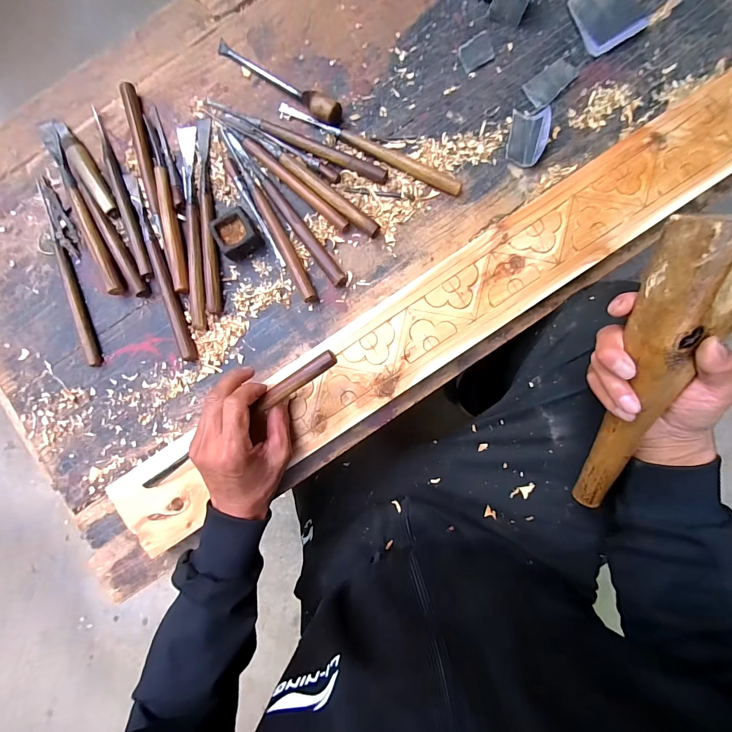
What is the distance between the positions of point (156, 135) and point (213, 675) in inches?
23.98

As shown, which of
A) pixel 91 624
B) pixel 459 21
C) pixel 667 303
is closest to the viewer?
pixel 667 303

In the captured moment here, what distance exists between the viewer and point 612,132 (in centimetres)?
43.2

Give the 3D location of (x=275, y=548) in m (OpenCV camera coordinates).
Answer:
(-0.223, 0.447, 0.882)

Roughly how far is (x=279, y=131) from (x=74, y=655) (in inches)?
51.34

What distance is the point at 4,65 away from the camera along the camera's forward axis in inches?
41.03

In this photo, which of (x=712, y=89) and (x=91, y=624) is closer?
(x=712, y=89)

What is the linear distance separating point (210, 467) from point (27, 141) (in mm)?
512

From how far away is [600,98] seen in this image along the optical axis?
43.6 cm

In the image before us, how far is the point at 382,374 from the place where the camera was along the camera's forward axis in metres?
0.405

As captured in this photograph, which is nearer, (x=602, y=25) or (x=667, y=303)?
(x=667, y=303)

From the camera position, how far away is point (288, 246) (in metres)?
0.438

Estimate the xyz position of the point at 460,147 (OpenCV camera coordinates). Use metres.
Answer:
(0.116, -0.269, 0.441)

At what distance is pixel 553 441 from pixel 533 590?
15.5cm

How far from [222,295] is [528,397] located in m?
0.394

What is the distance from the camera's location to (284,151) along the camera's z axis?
44.9 cm

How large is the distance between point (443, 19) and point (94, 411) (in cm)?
66.8

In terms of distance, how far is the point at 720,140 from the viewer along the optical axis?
39.2 cm

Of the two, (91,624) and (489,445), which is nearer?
(489,445)

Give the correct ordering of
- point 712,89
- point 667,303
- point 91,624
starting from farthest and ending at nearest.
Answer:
point 91,624 → point 712,89 → point 667,303

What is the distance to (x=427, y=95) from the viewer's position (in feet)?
1.478

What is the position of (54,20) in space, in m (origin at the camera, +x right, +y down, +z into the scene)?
(-0.876, -0.971, 1.008)

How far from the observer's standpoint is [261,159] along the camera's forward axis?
0.448 meters
